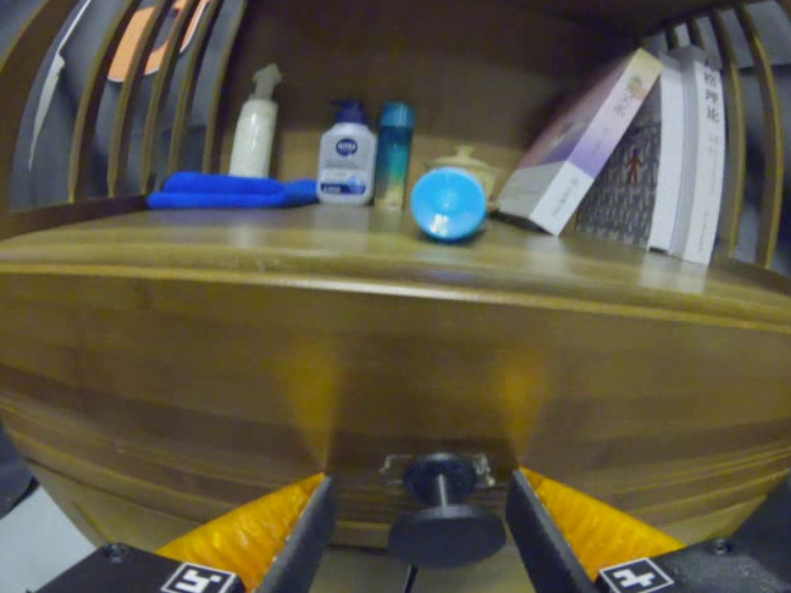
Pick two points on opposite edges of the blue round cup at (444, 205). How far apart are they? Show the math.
Actual span ≈ 3.5 cm
Edges: (410, 205), (486, 205)
Span in the image = 486 - 410 = 76 px
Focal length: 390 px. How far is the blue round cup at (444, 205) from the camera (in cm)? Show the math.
Distance = focal length · actual span / span in the image = 390 · 3.5 / 76 = 18.0 cm
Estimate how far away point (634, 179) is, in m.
0.31
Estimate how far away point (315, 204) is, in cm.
37.6
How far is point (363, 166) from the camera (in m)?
0.40
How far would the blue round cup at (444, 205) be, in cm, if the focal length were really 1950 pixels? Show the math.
Distance = focal length · actual span / span in the image = 1950 · 3.5 / 76 = 89.8 cm
